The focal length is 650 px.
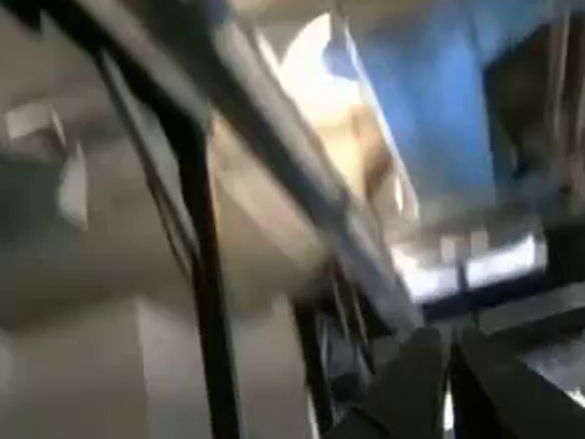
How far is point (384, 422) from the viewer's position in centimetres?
7.0

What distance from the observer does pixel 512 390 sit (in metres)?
0.08

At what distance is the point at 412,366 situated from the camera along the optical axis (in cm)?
8.6

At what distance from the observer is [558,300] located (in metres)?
3.72

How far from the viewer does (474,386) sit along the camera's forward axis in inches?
3.19

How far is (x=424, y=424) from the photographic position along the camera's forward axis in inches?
2.74

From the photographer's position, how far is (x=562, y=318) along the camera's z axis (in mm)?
3708
